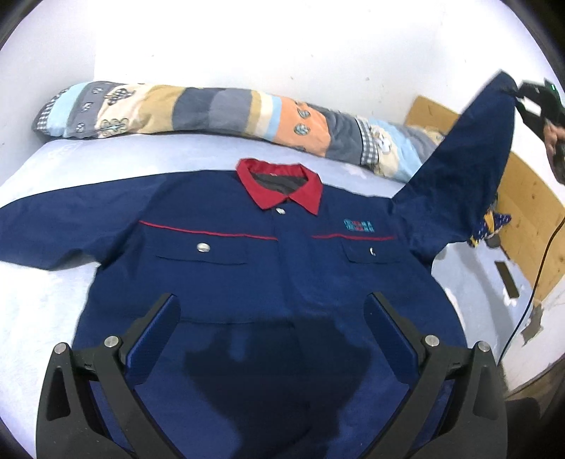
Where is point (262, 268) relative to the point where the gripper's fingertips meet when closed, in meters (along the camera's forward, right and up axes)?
(0.153, -0.013, -0.013)

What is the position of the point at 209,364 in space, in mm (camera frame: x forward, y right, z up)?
(179, -61, -131)

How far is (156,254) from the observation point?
25.4 centimetres

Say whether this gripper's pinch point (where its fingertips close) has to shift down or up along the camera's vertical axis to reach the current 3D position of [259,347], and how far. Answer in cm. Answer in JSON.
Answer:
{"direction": "down", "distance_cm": 8.6}

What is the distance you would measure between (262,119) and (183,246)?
0.45 meters

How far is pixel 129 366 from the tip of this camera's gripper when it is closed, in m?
0.09

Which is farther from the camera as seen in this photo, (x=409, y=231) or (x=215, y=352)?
(x=409, y=231)

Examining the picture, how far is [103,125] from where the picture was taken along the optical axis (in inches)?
17.86

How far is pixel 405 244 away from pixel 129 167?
0.62m

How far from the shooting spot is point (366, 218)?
41.6 cm

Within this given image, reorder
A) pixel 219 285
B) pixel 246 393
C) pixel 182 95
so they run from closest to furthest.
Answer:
pixel 246 393 → pixel 219 285 → pixel 182 95

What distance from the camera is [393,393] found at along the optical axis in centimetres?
17.9

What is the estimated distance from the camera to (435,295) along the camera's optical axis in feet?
0.95

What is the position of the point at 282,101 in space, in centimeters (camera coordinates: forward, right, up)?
(59.9, 3.3, 41.2)

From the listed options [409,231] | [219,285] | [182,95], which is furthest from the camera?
[182,95]

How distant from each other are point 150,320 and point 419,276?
0.40 meters

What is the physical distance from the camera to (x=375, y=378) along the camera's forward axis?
0.636 feet

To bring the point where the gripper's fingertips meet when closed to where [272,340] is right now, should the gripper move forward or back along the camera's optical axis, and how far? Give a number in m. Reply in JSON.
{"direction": "forward", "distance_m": 0.084}

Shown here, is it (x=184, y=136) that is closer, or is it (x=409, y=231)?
(x=409, y=231)

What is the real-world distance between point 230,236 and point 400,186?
64.3 cm

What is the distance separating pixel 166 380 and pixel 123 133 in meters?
0.69

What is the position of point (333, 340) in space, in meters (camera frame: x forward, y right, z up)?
(0.226, 0.073, -0.128)

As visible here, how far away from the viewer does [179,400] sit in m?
0.14

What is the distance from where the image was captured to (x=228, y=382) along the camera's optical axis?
6.68 inches

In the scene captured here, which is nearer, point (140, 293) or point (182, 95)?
point (140, 293)

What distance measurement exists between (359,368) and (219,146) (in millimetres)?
572

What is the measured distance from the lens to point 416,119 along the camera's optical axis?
99.9 cm
